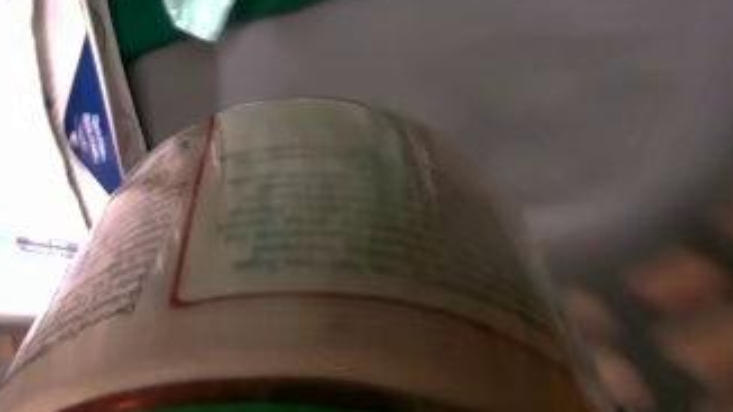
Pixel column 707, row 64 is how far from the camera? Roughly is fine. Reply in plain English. The depth of pixel column 707, row 64 is 18 centimeters.
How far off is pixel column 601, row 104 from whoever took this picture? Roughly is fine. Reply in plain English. The camera is separated from pixel column 601, row 104 by 18 centimeters.
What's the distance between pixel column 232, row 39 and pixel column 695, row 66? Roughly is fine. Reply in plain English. distance from pixel column 232, row 39 to pixel column 695, row 66 is roughly 11 centimeters
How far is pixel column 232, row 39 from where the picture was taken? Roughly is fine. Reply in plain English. The camera sees pixel column 232, row 39 at a depth of 17 centimeters.
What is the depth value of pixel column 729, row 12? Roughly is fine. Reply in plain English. The distance between the lens and pixel column 729, row 12 is 17 centimeters.
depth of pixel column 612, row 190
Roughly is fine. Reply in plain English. Pixel column 612, row 190 is at a depth of 19 centimeters.
